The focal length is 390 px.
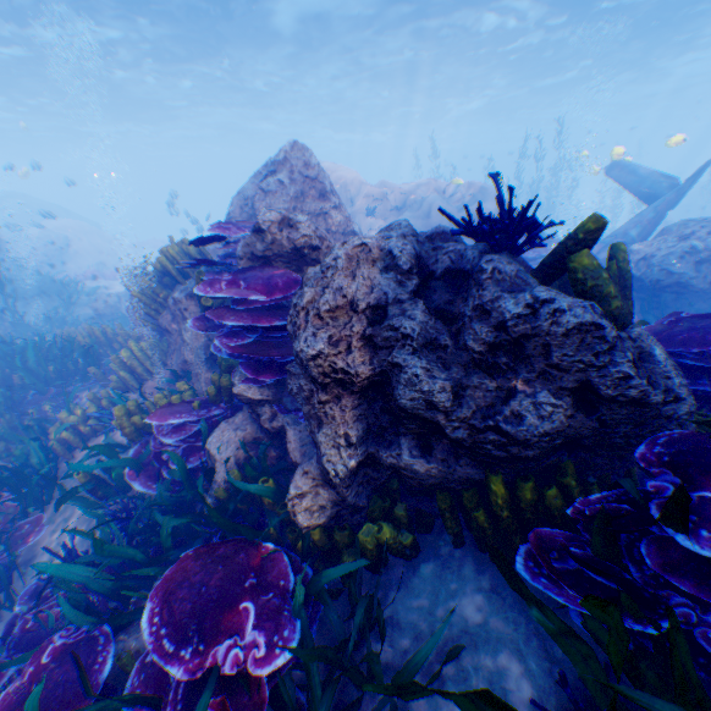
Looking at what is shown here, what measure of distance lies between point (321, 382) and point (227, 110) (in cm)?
4409

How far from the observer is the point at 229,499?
12.5ft

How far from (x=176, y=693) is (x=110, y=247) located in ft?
112

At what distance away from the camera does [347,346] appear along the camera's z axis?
8.49ft

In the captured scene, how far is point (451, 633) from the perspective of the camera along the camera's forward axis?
251cm

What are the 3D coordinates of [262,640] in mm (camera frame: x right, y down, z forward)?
(-537, 1649, 2222)

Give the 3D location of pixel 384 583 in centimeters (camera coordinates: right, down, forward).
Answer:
(23, 179, 302)

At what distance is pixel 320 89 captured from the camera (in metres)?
33.3

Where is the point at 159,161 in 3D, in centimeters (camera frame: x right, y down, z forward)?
(-3398, -3350, 6892)

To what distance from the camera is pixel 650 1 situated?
21417mm

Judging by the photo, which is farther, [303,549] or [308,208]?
[308,208]

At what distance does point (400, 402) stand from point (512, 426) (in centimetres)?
67

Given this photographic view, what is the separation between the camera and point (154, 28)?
2082cm

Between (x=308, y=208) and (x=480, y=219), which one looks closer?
(x=480, y=219)

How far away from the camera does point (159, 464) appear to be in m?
4.59

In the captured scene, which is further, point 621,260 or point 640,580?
point 621,260

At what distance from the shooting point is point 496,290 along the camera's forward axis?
240cm

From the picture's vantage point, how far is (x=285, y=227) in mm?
4021

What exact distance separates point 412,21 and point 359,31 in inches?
118

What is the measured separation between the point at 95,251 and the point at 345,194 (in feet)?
74.2

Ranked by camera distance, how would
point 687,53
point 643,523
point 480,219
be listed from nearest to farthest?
point 643,523 < point 480,219 < point 687,53

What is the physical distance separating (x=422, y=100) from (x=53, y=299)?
3732 cm

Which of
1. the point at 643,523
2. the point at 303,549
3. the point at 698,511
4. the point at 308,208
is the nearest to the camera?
the point at 698,511
